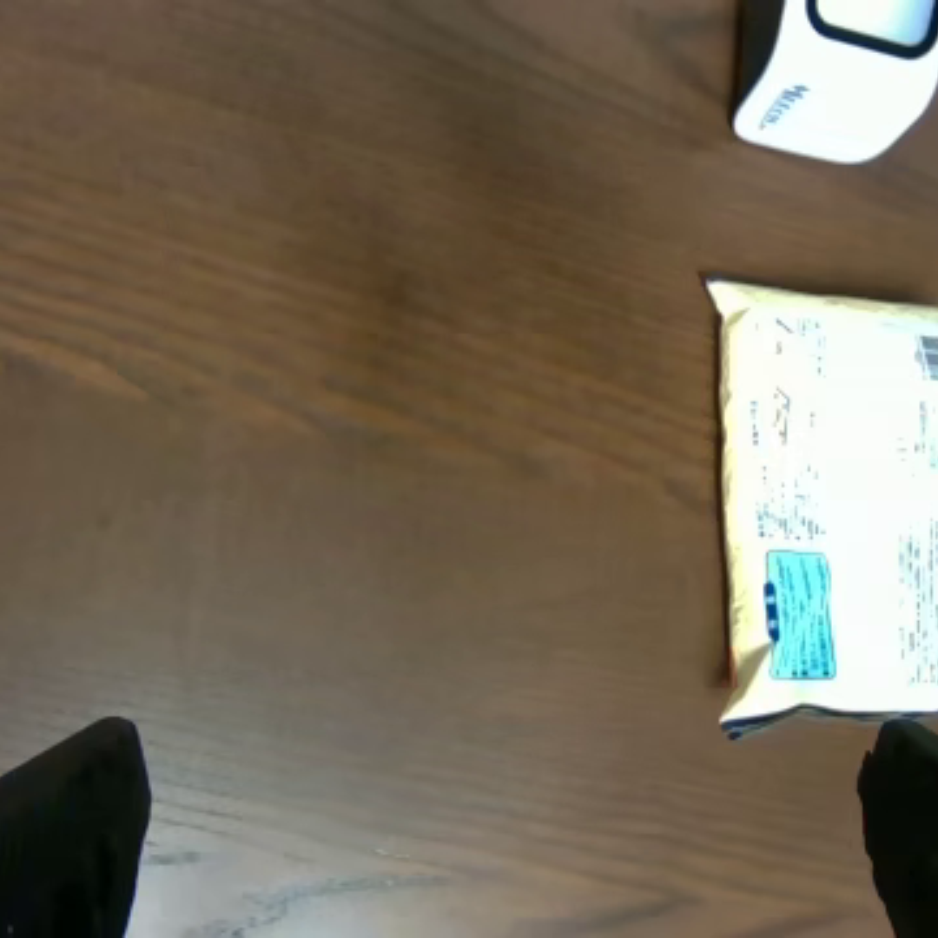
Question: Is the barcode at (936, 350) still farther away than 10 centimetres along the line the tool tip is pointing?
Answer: yes

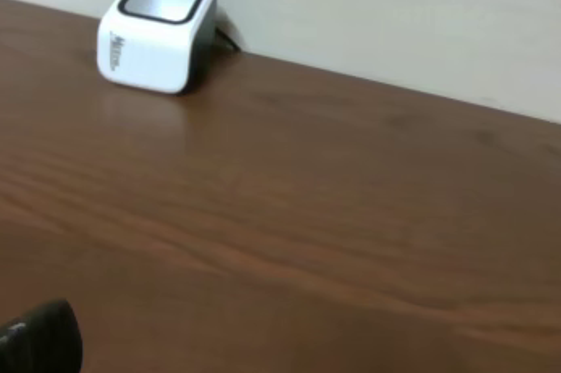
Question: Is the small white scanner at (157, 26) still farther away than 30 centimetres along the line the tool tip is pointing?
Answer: yes

